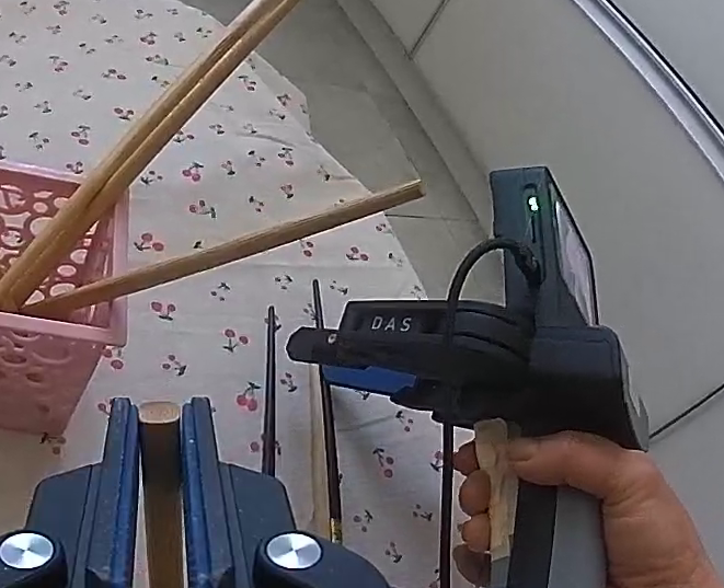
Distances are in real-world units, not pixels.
Euclidean the point at x=432, y=120–the point at x=596, y=114: 356mm
the point at x=401, y=550 depth from viewpoint: 348mm
larger camera distance the point at x=432, y=120 or the point at x=623, y=3: the point at x=432, y=120
the point at x=642, y=573 camera distance: 226mm
the point at x=642, y=573 ↔ the point at x=188, y=150 distance: 363mm
the point at x=401, y=550 to the point at x=623, y=3 straight line: 750mm
the point at x=596, y=114 depth estimate: 848mm
